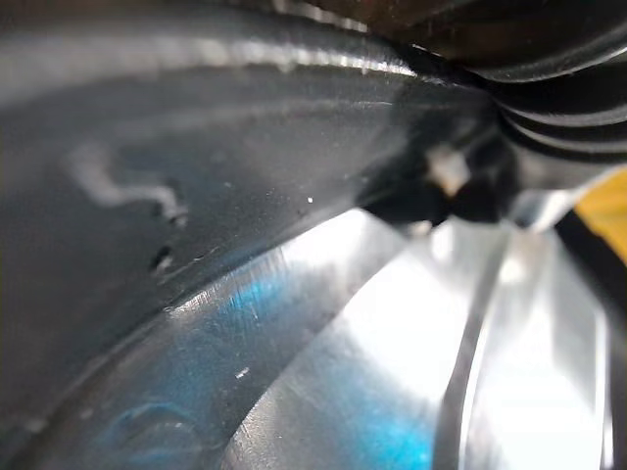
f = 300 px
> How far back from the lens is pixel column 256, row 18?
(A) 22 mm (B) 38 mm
(B)
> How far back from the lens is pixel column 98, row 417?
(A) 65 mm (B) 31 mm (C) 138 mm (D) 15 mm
(A)
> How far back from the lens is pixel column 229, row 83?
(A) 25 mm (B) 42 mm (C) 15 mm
(B)
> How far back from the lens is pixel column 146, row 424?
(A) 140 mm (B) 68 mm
(B)
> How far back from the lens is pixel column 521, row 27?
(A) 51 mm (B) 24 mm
(A)
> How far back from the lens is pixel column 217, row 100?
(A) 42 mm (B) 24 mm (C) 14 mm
(A)
